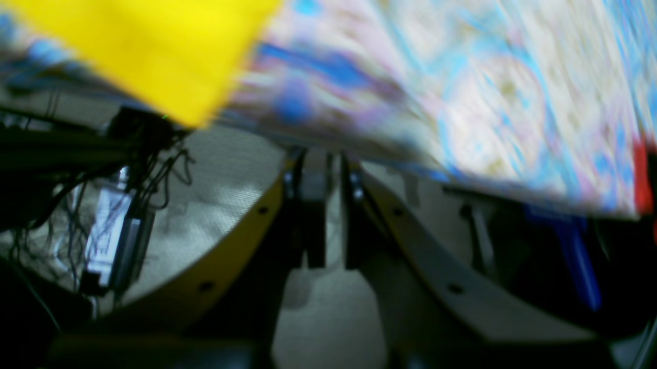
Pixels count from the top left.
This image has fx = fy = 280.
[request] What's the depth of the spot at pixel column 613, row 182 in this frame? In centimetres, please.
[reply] ~21.3 centimeters
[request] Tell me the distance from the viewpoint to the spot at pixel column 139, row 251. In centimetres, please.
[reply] ~72.7 centimeters
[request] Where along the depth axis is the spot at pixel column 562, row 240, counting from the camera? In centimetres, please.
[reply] ~29.0 centimeters
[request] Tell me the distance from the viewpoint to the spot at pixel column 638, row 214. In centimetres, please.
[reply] ~23.5 centimeters
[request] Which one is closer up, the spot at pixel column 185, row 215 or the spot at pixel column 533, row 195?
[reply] The spot at pixel column 533, row 195
